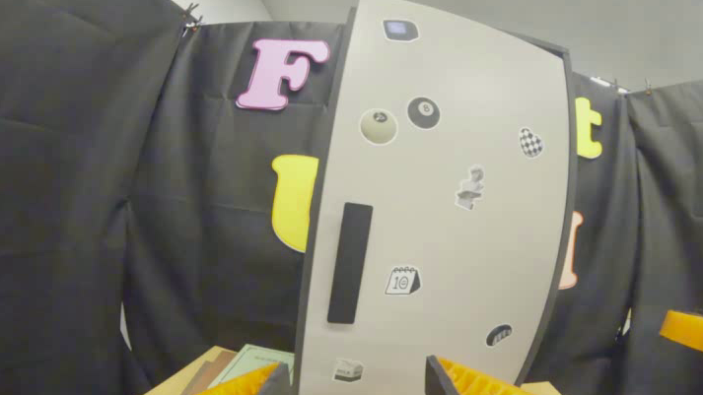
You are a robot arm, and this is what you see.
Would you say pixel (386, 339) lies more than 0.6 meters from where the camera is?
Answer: no
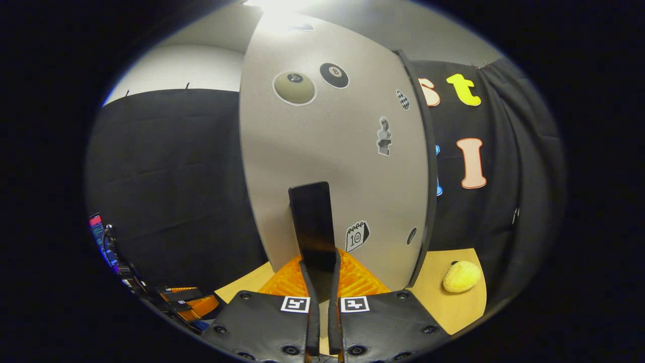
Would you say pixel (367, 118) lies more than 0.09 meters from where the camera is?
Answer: yes
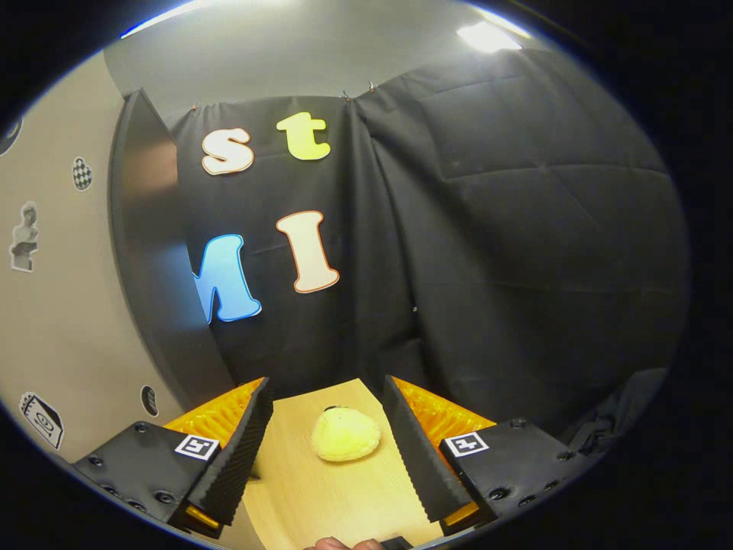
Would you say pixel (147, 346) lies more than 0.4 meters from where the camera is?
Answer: no
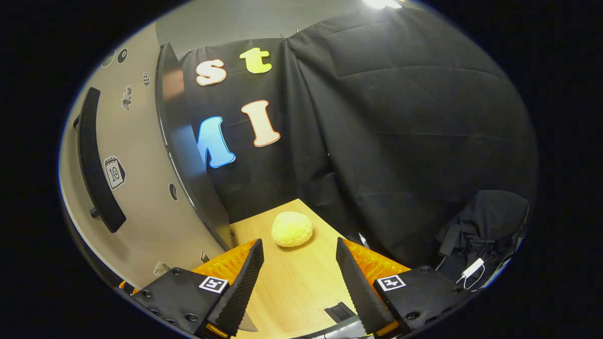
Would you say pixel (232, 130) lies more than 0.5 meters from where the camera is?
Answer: yes
